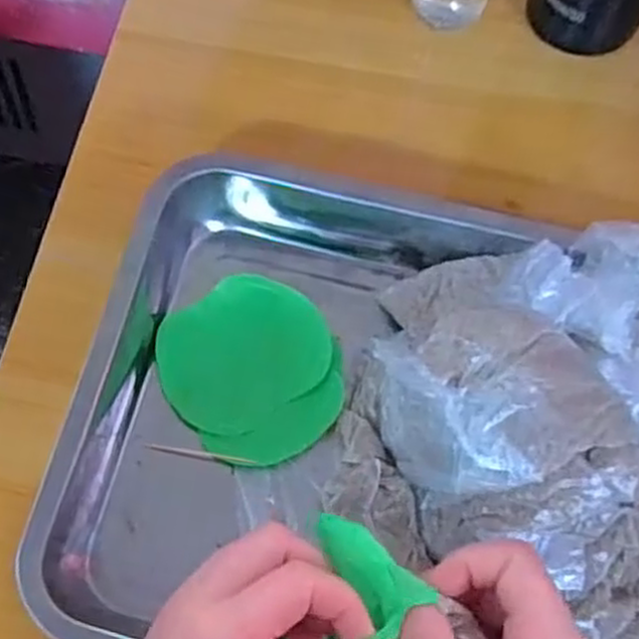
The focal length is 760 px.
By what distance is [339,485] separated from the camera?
0.372 meters

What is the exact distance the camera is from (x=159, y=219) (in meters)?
0.414

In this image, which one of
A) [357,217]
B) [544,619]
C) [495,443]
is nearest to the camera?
[544,619]

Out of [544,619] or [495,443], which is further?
[495,443]

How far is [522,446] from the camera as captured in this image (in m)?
0.343

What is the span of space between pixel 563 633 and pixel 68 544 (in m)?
0.214

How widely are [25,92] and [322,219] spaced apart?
0.663 meters

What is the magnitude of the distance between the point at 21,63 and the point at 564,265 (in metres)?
0.785

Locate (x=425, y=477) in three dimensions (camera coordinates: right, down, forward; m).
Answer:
(0.050, 0.078, 0.375)

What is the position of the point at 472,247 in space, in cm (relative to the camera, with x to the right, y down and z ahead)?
(8.1, -3.6, 45.1)

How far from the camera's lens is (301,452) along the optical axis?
1.278 ft

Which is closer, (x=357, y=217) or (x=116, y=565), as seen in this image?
(x=116, y=565)

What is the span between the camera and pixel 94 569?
347mm

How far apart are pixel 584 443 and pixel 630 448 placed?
22 millimetres

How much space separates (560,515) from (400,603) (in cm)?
11.1

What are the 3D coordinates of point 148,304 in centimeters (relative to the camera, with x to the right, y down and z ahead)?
(-9.2, -0.7, 40.6)

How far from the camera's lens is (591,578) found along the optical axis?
1.136 feet

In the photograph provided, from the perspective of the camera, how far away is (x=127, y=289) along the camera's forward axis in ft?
1.274

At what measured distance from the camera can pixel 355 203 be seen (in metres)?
0.455

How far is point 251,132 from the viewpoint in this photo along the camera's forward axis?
772 millimetres

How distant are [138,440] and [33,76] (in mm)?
725

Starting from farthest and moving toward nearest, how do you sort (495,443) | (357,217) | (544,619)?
(357,217)
(495,443)
(544,619)
